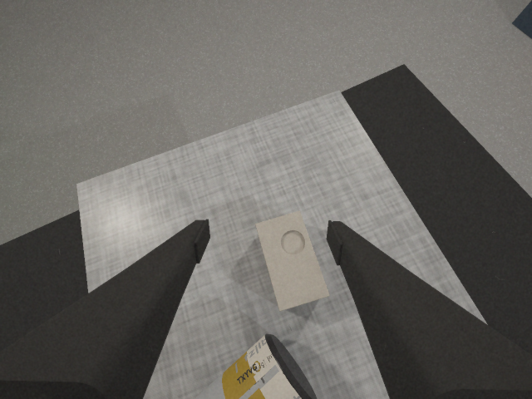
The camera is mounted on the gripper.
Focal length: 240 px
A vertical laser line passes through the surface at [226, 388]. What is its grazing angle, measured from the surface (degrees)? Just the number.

40

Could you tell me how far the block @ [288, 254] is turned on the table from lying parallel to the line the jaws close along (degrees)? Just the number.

73

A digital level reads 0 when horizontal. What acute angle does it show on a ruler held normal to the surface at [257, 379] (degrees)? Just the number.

60

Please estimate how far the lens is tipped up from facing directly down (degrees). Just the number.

20

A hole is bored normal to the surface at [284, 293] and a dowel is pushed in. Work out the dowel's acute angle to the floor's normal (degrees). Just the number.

0

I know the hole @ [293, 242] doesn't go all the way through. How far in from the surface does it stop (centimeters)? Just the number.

0.3

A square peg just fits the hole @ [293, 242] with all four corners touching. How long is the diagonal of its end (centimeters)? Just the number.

2.6

